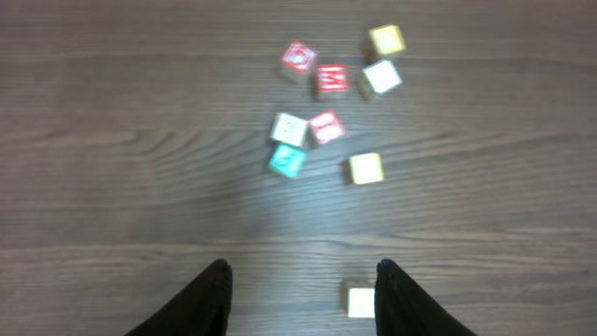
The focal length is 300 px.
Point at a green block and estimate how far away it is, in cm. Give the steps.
Location: (289, 158)
Edge pixels: (273, 154), (301, 167)
Apparent span = sqrt((301 - 273)^2 + (167 - 154)^2) = 31 px
Physical span: about 3.2 cm
Depth = focal length * physical span / apparent span = 300 * 3.2 / 31 = 31.0 cm
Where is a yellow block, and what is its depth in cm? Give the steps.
Location: (386, 35)
Edge pixels: (383, 26), (392, 54)
Apparent span = sqrt((392 - 383)^2 + (54 - 26)^2) = 29 px
Physical span: about 3.3 cm
Depth = focal length * physical span / apparent span = 300 * 3.3 / 29 = 34.1 cm
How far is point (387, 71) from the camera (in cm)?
33.5
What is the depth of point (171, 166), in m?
0.332
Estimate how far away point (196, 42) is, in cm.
34.7
